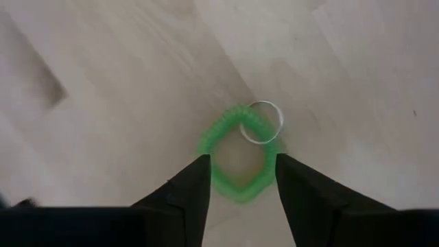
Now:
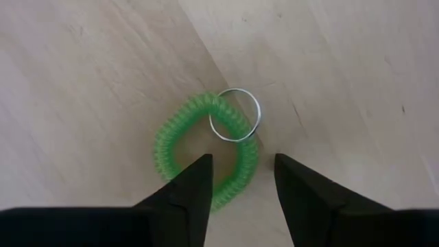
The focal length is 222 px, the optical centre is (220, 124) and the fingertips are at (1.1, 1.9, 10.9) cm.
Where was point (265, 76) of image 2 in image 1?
[285, 89]
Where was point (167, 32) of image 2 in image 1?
[205, 57]
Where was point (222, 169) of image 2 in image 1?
[253, 167]
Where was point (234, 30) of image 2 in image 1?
[258, 53]
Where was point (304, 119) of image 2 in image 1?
[321, 123]
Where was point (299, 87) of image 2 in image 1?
[315, 97]
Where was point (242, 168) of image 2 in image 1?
[268, 166]
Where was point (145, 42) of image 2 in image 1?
[188, 66]
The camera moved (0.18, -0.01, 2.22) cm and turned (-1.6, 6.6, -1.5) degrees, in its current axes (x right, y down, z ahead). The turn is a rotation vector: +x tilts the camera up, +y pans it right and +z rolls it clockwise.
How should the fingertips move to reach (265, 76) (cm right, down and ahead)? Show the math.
Match in image 1: (285, 89)
Lens distortion: small
Without the rotation = (285, 89) rotated by (1.6, -6.6, 1.5) degrees = (259, 85)
Disparity in y = 85 - 76 = 9 px, too small to triangulate
Estimated depth ~ 9.5 cm
Right of the camera = (x - centre x) * depth / focal length = (265 - 220) * 9.5 / 222 = 1.9 cm
Down from the camera = (y - centre y) * depth / focal length = (76 - 124) * 9.5 / 222 = -2.1 cm
Offset = (right, down, depth) - fingertips = (1.9, -2.1, 9.5) - (1.1, 1.9, 10.9) = (0.8, -4.0, -1.4) cm
Between the fingers? no
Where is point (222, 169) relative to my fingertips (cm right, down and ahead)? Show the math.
Match in image 1: (253, 167)
Lens distortion: small
Without the rotation = (253, 167) rotated by (1.6, -6.6, 1.5) degrees = (226, 161)
Disparity in y = 161 - 169 = -8 px, too small to triangulate
Estimated depth ~ 10.5 cm
Right of the camera = (x - centre x) * depth / focal length = (222 - 220) * 10.5 / 222 = 0.1 cm
Down from the camera = (y - centre y) * depth / focal length = (169 - 124) * 10.5 / 222 = 2.1 cm
Offset = (right, down, depth) - fingertips = (0.1, 2.1, 10.5) - (1.1, 1.9, 10.9) = (-1.0, 0.2, -0.4) cm
Between the fingers? yes
